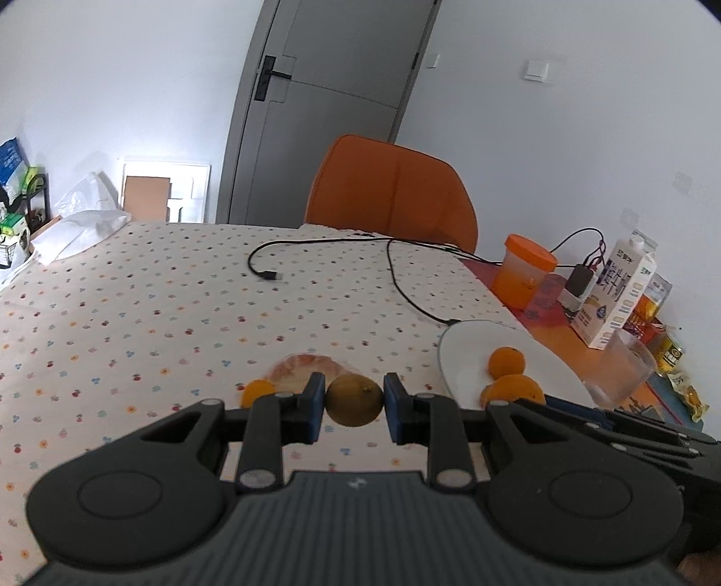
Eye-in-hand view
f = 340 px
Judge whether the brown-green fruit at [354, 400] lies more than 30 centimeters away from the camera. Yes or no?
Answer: No.
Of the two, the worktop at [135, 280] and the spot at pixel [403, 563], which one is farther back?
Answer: worktop at [135, 280]
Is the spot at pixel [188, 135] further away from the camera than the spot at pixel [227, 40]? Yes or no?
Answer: Yes.
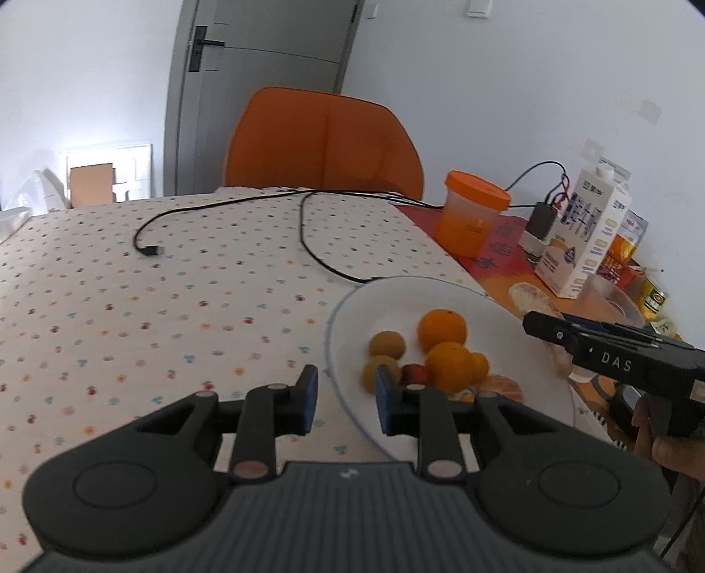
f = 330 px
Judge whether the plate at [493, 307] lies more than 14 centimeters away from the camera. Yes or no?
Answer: Yes.
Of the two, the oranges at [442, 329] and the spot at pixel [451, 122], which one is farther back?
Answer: spot at pixel [451, 122]
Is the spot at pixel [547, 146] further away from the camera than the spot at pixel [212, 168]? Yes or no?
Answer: No.
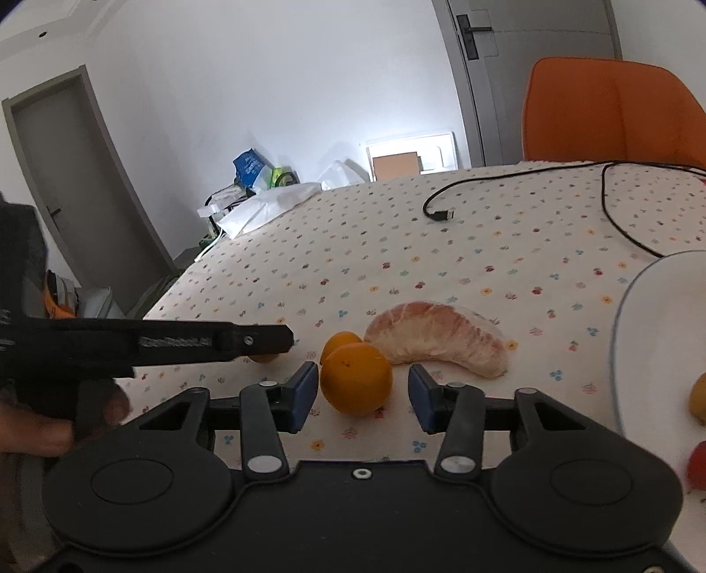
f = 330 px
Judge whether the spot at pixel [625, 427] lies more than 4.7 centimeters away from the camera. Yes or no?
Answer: Yes.
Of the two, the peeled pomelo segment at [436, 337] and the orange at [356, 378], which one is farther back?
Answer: peeled pomelo segment
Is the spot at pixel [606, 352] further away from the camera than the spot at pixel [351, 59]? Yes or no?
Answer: No.
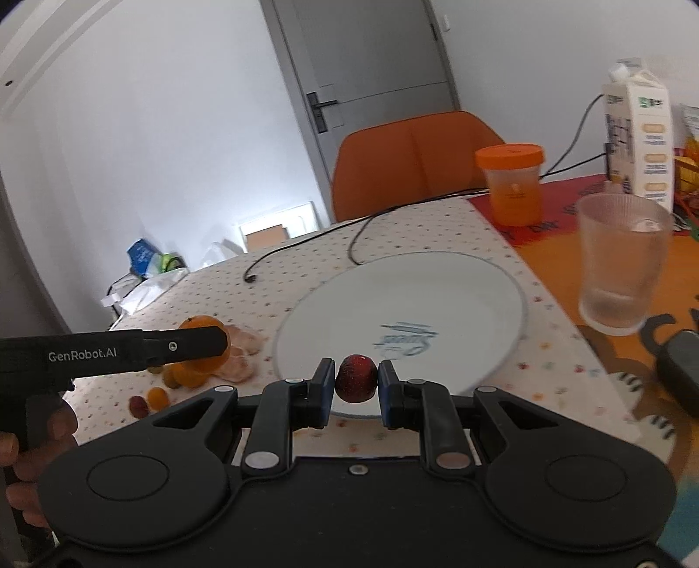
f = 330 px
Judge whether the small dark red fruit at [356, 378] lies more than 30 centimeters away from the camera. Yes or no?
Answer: No.
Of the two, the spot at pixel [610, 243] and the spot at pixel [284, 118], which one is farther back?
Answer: spot at pixel [284, 118]
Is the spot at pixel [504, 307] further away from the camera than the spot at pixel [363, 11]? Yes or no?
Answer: No.
